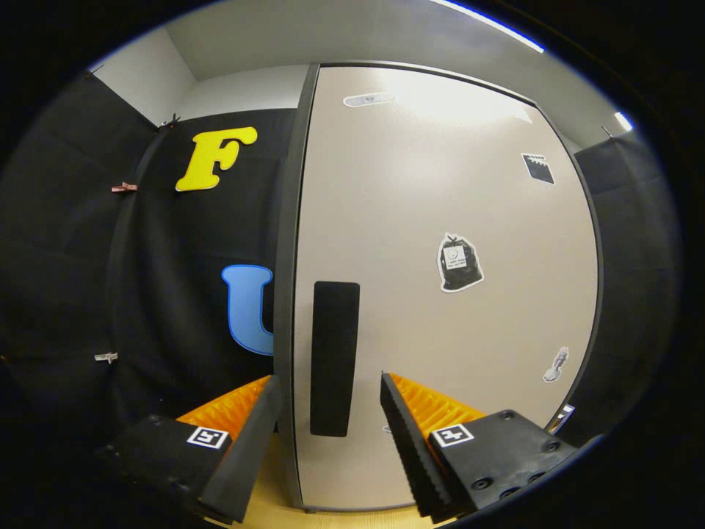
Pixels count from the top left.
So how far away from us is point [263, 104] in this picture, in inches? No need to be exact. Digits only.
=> 26
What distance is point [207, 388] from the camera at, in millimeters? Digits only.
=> 549
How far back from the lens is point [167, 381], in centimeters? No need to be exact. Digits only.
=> 52
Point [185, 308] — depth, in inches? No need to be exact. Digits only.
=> 22
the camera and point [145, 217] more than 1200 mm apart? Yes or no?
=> no
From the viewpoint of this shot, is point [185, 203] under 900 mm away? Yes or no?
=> yes
